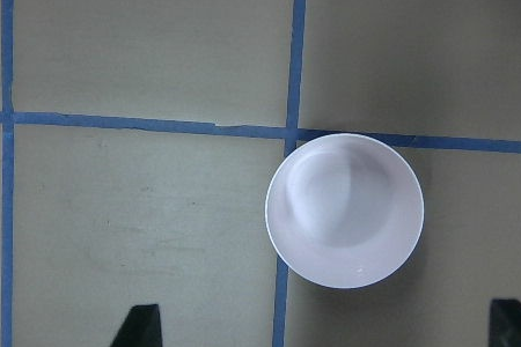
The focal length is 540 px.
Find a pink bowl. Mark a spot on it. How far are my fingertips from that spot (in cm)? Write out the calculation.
Where the fingertips would meet: pixel (321, 313), depth ≈ 16.0 cm
Pink bowl: pixel (343, 209), depth ≈ 44.9 cm
Forward = object depth - fingertip depth = 44.9 - 16.0 = 28.9 cm
Right of the fingertips ≈ 4.1 cm
Down from the fingertips ≈ 1.7 cm
Straight-line distance = √(forward² + right² + down²) = √(28.9² + 4.1² + 1.7²) = 29.2 cm
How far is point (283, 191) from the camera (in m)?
0.441
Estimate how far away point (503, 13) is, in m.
0.428
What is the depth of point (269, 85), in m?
0.443
